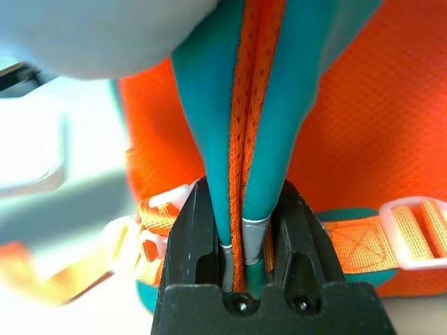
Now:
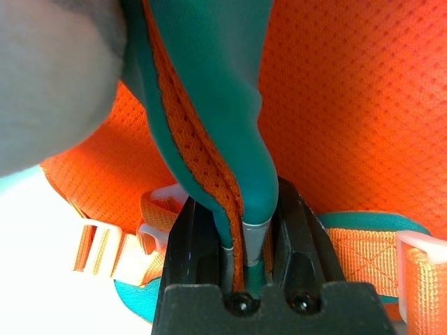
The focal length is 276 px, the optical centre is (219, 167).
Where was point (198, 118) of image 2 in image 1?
moved
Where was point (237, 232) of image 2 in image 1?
moved
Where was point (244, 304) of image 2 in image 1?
on the gripper
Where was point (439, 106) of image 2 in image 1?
out of view
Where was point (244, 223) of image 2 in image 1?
moved
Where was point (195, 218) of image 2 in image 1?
on the gripper
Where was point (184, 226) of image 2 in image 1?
on the gripper
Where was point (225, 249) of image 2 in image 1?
moved
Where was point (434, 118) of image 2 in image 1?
out of view
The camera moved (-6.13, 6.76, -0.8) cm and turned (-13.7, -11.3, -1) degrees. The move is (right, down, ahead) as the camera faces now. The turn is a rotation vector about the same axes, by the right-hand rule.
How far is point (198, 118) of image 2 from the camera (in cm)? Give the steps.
Same point in image 1: it moved, so can't triangulate
Estimated depth ~ 7.1 cm
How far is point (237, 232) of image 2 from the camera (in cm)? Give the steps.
Same point in image 1: it moved, so can't triangulate
Estimated depth ~ 8.5 cm
